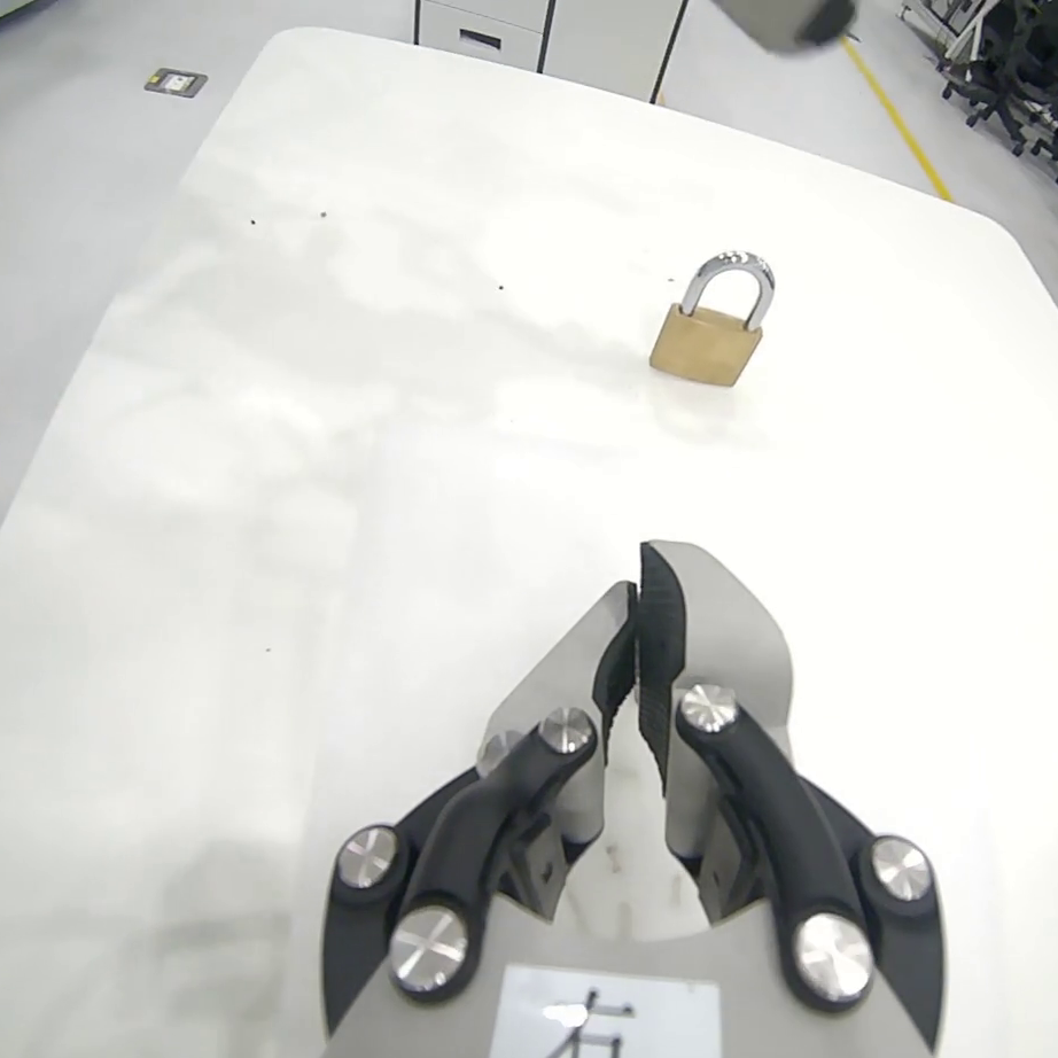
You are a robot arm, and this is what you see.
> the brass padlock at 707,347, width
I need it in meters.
roughly 0.041 meters
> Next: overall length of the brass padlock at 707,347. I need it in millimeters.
Somewhere around 60 millimeters.
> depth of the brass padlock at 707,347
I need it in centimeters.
It's 25.4 centimeters away.
